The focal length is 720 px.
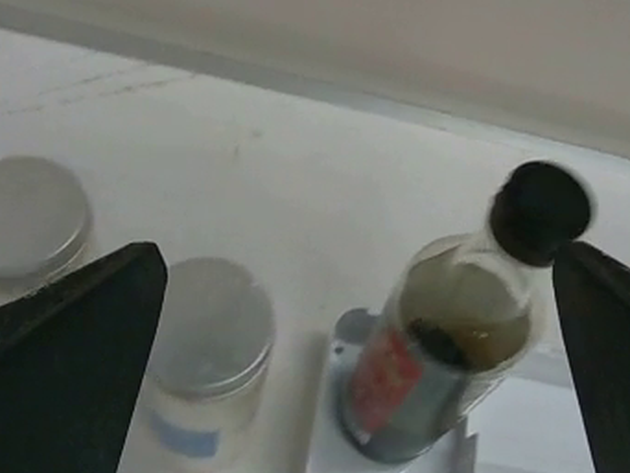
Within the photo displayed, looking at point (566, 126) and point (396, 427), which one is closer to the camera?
point (396, 427)

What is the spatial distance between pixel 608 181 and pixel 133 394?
0.51m

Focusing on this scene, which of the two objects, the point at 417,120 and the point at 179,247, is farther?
the point at 417,120

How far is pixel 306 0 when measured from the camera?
52.7 centimetres

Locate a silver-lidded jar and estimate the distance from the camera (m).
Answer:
(17, 218), 0.315 m

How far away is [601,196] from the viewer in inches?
21.99

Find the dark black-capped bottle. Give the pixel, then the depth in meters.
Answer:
(457, 337), 0.290 meters

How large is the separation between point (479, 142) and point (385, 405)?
283 millimetres

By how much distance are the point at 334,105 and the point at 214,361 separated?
0.32 metres

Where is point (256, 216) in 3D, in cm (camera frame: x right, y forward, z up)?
(-3.9, 50.7, 1.5)

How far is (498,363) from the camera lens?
0.29 meters

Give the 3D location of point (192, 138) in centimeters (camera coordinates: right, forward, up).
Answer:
(-8.9, 53.2, 7.2)

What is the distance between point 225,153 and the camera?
0.53m

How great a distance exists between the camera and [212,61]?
57.4 cm

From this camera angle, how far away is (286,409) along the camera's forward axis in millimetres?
442

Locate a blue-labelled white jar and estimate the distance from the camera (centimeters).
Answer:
[210, 359], 29.5 centimeters

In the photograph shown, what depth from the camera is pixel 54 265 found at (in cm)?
31.5

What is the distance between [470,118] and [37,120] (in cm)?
33.4

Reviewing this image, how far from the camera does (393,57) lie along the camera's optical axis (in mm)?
563

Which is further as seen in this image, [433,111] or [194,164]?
[433,111]
